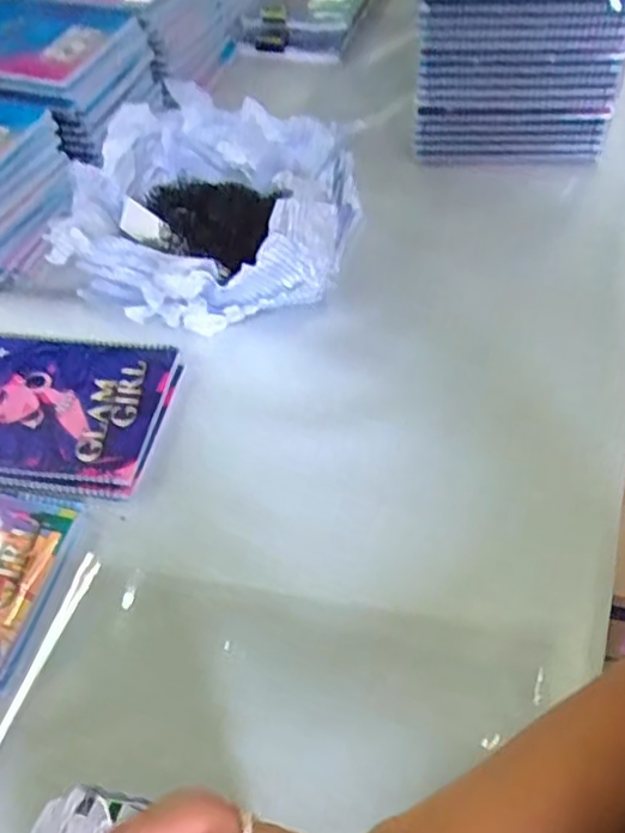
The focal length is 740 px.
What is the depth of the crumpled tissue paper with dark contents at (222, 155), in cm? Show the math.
Endpoints: (71, 169), (340, 268)
Real size ≈ 27.9 cm
Size in the image = √((340 − 71)² + (268 − 169)²) = 287 px
Depth = focal length × real size / size in the image = 740 × 27.9 / 287 = 71.9 cm
